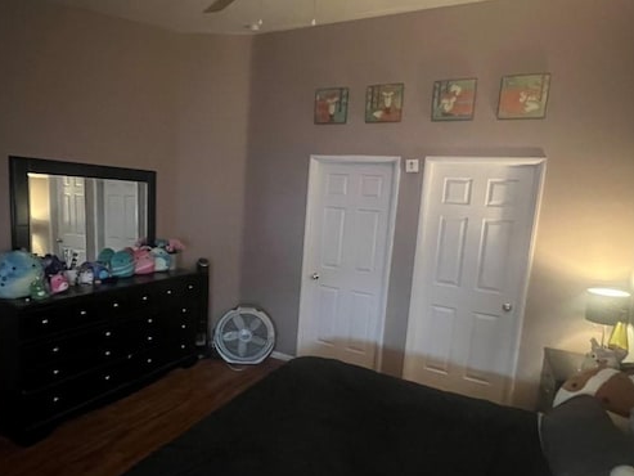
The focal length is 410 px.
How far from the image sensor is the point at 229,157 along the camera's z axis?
3809mm

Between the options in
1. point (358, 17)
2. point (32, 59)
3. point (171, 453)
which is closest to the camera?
point (171, 453)

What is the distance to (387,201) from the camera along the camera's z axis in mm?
3370

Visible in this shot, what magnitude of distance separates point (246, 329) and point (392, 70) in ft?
8.06

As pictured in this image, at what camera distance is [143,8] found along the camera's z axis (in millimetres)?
2986

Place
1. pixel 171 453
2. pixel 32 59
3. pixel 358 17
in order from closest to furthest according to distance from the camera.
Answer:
pixel 171 453
pixel 32 59
pixel 358 17

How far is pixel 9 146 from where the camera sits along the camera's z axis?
2539 mm

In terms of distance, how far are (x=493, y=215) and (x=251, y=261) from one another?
6.94ft

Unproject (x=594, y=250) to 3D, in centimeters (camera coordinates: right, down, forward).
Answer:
(177, 8, 274)

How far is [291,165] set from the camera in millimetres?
3654

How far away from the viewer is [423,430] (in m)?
1.75

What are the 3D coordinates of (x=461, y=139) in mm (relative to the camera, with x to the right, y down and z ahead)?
(1033, -709, 3062)

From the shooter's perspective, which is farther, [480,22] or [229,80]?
[229,80]

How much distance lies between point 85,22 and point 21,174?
1215 mm

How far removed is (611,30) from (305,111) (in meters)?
2.11

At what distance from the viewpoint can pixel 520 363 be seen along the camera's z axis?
2.97 meters

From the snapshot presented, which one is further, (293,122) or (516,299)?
(293,122)

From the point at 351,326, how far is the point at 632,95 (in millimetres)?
2474

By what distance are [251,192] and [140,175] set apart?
98cm

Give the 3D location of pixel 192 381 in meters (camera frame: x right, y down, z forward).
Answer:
(-1.03, 1.18, 3.31)

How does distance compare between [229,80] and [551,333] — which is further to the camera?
[229,80]

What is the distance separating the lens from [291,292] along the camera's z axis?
12.4 ft

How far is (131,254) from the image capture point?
317 cm
